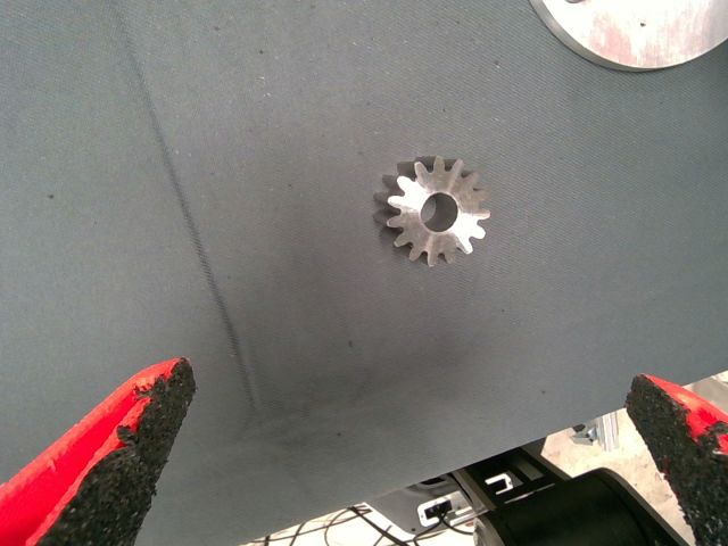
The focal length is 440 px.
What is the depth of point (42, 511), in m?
0.061
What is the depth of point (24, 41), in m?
0.143
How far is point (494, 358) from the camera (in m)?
0.208
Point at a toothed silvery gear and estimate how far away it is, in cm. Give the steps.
Position in the image: (451, 190)
Edge pixels: (420, 162), (452, 260)
Size in the image = √((452 - 420)² + (260 - 162)²) = 103 px
True size ≈ 3.9 cm
Distance from the camera = focal length · true size / size in the image = 440 · 3.9 / 103 = 16.7 cm
